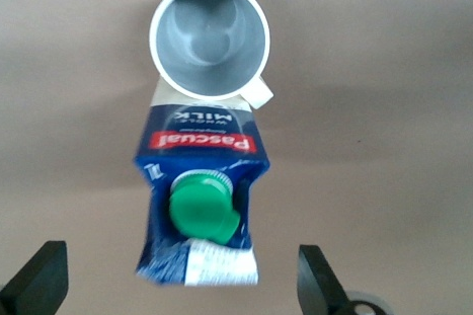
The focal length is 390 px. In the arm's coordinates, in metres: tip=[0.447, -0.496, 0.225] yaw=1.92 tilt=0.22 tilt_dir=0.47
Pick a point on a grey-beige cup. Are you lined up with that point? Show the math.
Grey-beige cup: at (210, 37)
Going straight down, the gripper lands at: (185, 219)
Gap right in the image ~ 0.020 m
Gap up in the image ~ 0.069 m
Image right, in the arm's axes = (cos(yaw), sin(yaw)) = (cos(1.92), sin(1.92)) = (-0.342, 0.940)
Image up, in the arm's axes = (-sin(yaw), cos(yaw)) = (-0.940, -0.342)
Move = gap right * image right + gap up * image up = 0.020 * (-0.342, 0.940) + 0.069 * (-0.940, -0.342) = (-0.072, -0.005) m
New position = tip + move = (0.447, -0.496) + (-0.072, -0.005) = (0.375, -0.501) m
Length of the move = sqrt((-0.072)**2 + (-0.005)**2) = 0.072 m
Lined up (within 0.02 m)? 0.072 >= 0.02, so no
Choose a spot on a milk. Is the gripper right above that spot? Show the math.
Milk: at (200, 194)
Going straight down, the gripper lands at: (185, 219)
Gap right in the image ~ 0.007 m
Gap up in the image ~ 0.011 m
Image right, in the arm's axes = (cos(yaw), sin(yaw)) = (cos(1.92), sin(1.92)) = (-0.342, 0.940)
Image up, in the arm's axes = (-sin(yaw), cos(yaw)) = (-0.940, -0.342)
Move = gap right * image right + gap up * image up = 0.007 * (-0.342, 0.940) + 0.011 * (-0.940, -0.342) = (-0.013, 0.003) m
New position = tip + move = (0.447, -0.496) + (-0.013, 0.003) = (0.434, -0.493) m
Length of the move = sqrt((-0.013)**2 + 0.003**2) = 0.013 m
Lined up (within 0.02 m)? 0.013 < 0.02, so yes
